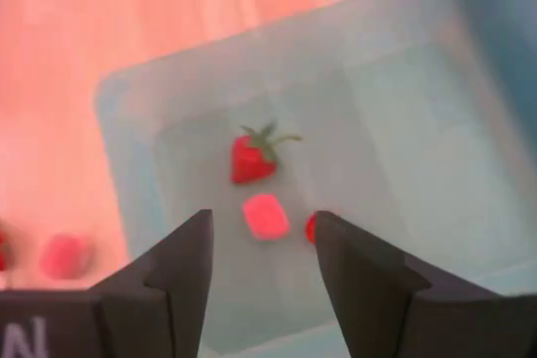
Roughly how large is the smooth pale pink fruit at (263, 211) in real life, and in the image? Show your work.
Real size ≈ 3.1 cm
Endpoints: (255, 195), (276, 239)
Size in the image = √((276 - 255)² + (239 - 195)²) = 49 px
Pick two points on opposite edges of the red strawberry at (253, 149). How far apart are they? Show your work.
Real size ≈ 3.2 cm
Endpoints: (238, 137), (276, 167)
Size in the image = √((276 - 238)² + (167 - 137)²) = 48 px
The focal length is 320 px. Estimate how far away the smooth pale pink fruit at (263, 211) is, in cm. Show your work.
Distance from the camera = focal length · real size / size in the image = 320 · 3.1 / 49 = 20.2 cm
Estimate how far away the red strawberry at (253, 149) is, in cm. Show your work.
Distance from the camera = focal length · real size / size in the image = 320 · 3.2 / 48 = 21.3 cm
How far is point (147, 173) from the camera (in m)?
0.238
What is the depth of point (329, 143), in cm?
23.6
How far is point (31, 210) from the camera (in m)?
0.236
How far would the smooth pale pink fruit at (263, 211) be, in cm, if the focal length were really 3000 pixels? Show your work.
Distance from the camera = focal length · real size / size in the image = 3000 · 3.1 / 49 = 189.8 cm
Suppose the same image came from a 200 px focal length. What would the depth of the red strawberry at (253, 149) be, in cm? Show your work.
Distance from the camera = focal length · real size / size in the image = 200 · 3.2 / 48 = 13.3 cm
